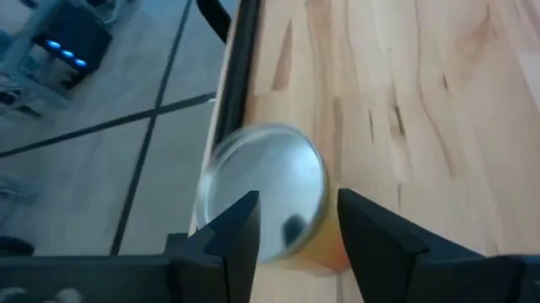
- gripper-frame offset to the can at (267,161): Left by 13 mm / up by 8 mm / forward by 25 mm.
